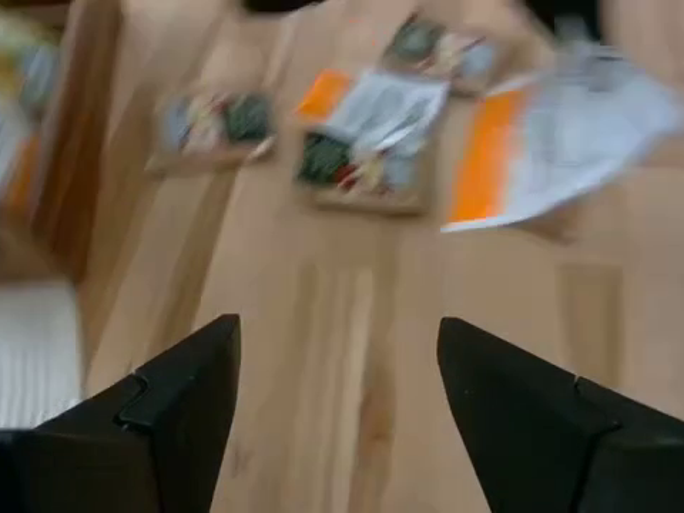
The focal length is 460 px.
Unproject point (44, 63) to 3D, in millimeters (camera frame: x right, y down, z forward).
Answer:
(-173, -113, 255)

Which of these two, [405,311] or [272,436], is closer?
[272,436]

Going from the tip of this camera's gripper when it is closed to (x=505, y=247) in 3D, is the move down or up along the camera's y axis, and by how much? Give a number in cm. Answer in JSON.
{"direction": "up", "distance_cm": 2.5}

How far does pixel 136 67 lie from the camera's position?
31.6 cm

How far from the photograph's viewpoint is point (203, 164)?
27.5cm

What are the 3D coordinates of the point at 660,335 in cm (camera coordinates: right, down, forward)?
(15.4, 3.8, 23.4)

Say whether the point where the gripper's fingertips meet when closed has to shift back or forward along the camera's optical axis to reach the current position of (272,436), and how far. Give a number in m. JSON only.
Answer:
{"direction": "forward", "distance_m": 0.096}

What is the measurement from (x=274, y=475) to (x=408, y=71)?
10.18 inches

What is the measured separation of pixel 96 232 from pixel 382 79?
0.204 metres

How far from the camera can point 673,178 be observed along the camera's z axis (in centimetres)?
27.9

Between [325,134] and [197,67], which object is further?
[197,67]

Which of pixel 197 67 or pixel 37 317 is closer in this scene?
pixel 37 317

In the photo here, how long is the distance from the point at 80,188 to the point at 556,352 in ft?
0.856

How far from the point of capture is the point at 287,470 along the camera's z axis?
0.199 meters

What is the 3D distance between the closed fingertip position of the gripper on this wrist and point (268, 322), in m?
0.128

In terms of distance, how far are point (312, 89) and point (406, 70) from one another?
66 millimetres

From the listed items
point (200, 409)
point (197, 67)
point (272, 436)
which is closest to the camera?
point (200, 409)

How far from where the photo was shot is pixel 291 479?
0.198m

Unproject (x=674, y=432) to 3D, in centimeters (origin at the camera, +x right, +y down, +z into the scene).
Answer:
(4.4, 2.3, 6.4)

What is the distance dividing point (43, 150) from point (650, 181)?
0.332m

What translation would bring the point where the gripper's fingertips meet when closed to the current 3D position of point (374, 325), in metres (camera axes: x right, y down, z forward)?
(0.014, 0.014, 0.122)

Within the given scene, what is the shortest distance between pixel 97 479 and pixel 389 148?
0.255m

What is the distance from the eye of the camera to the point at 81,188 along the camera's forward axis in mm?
245

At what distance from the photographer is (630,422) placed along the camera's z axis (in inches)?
2.55

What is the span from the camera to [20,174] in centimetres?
21.1

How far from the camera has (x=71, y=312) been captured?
0.230 m

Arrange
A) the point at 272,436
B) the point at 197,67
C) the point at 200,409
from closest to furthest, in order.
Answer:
the point at 200,409, the point at 272,436, the point at 197,67
